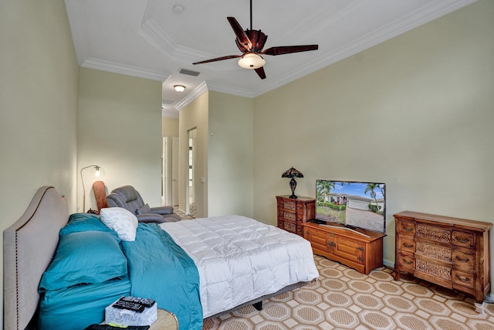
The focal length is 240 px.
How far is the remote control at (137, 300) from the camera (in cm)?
139.5
